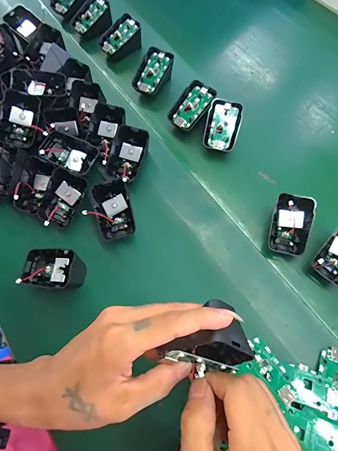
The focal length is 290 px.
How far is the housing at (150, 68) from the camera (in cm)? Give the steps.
Edge pixels: (164, 51), (144, 94)
Real size ≈ 7.2 cm
Size in pixels = √((164 - 144)² + (94 - 51)²) = 47 px
Depth = focal length · real size / size in pixels = 290 · 7.2 / 47 = 44.4 cm
